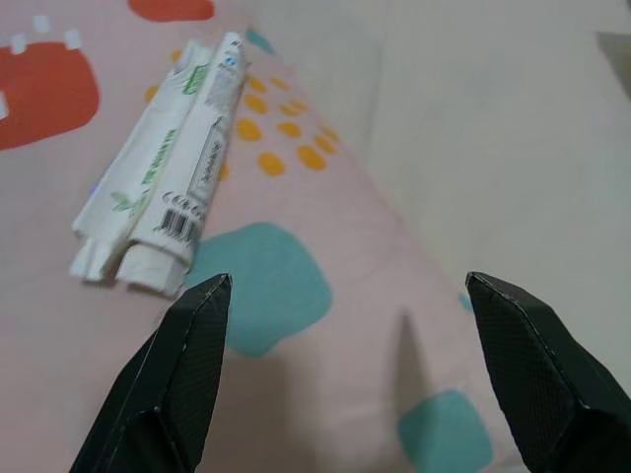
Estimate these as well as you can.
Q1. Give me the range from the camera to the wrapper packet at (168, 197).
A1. Along the camera's viewing axis, the wrapper packet at (168, 197) is 5.7 in out.

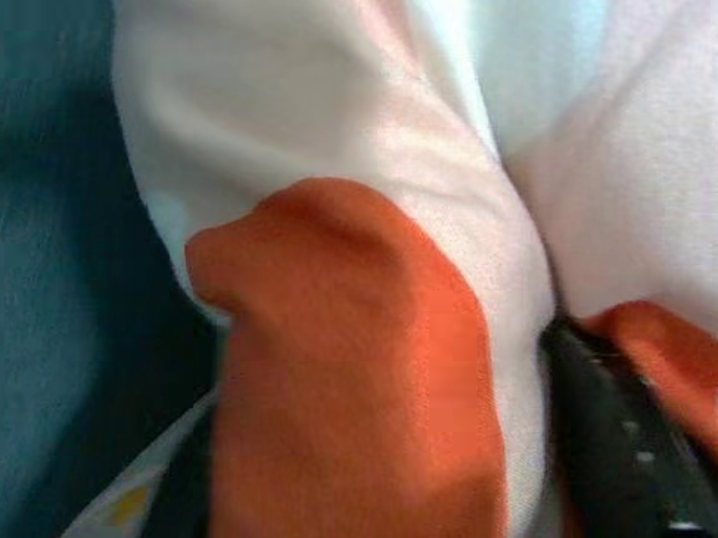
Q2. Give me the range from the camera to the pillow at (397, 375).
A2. Along the camera's viewing axis, the pillow at (397, 375) is 2.6 in out.

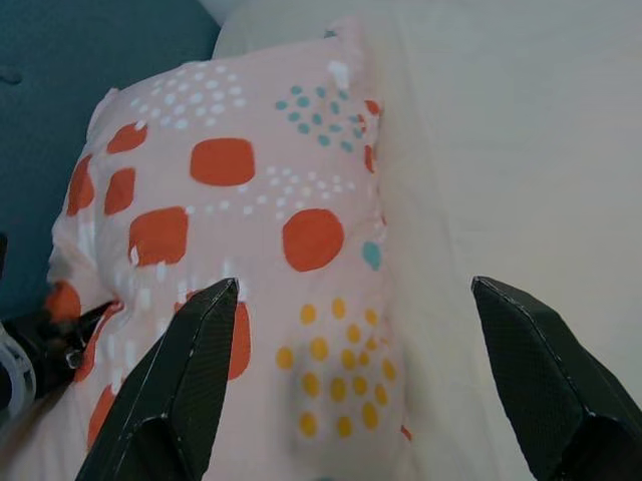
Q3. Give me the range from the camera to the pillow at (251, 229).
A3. Along the camera's viewing axis, the pillow at (251, 229) is 13.6 in out.

